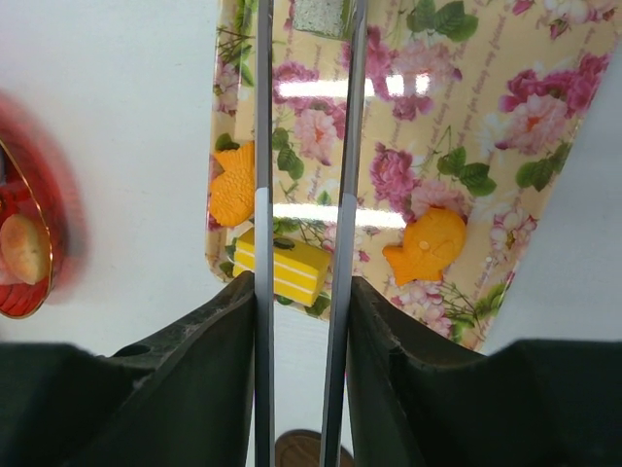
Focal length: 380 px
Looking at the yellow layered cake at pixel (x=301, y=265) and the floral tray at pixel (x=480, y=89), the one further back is the yellow layered cake.
